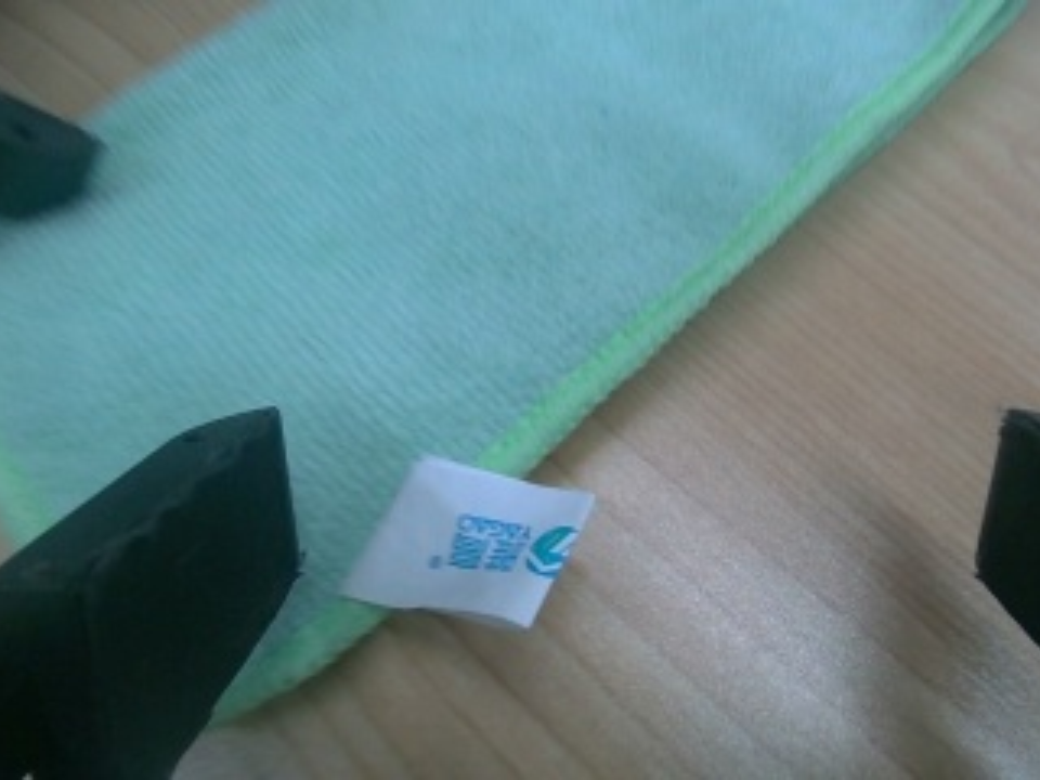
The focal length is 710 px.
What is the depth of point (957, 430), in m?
0.116
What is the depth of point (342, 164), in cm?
13.9
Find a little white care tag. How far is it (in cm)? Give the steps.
Position in the image: (469, 547)
Edges: (383, 526), (560, 566)
Size in the image = sqrt((560 - 383)^2 + (566 - 526)^2) = 181 px
Actual size ≈ 2.6 cm
Distance from the camera = focal length * actual size / size in the image = 710 * 2.6 / 181 = 10.2 cm
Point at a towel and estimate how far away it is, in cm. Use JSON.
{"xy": [430, 199], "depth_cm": 13.4}
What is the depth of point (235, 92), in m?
0.148
